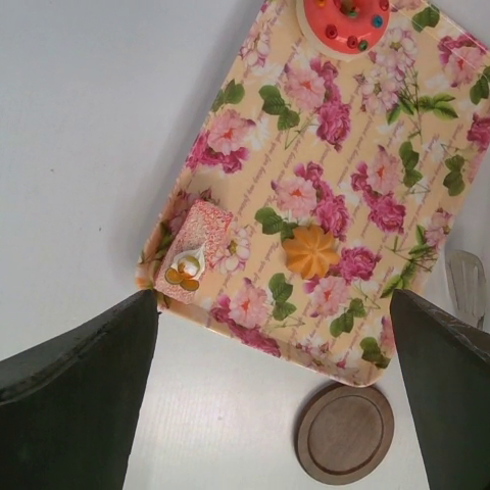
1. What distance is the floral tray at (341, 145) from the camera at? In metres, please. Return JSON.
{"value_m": 0.338}
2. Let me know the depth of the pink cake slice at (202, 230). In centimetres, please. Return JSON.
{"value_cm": 28.2}
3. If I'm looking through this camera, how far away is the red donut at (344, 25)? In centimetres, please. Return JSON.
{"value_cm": 29.9}
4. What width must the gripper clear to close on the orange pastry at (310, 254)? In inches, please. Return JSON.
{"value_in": 1.5}
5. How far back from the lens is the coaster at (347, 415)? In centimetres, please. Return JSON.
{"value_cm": 36.2}
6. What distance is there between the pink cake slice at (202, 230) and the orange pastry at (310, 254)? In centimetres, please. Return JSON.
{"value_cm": 8.7}
